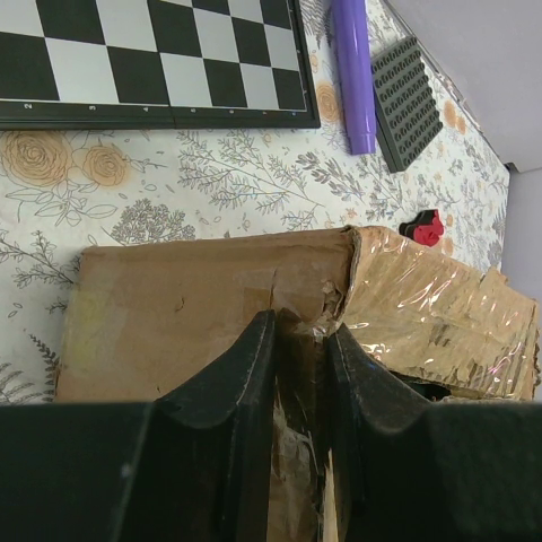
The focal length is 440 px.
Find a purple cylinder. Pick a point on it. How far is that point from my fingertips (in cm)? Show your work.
Where the fingertips would meet: pixel (303, 328), depth: about 14.9 cm
Purple cylinder: pixel (355, 25), depth: about 44.5 cm
Ahead = object depth - fingertip depth = 44.5 - 14.9 = 29.6 cm
Right of the fingertips: about 5.0 cm
Down from the fingertips: about -27.1 cm
Distance = sqrt(ahead^2 + right^2 + down^2) = sqrt(29.6^2 + 5.0^2 + (-27.1)^2) = 40.4 cm
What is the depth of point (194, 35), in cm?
32.0
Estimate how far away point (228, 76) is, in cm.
34.1
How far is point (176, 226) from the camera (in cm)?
32.9
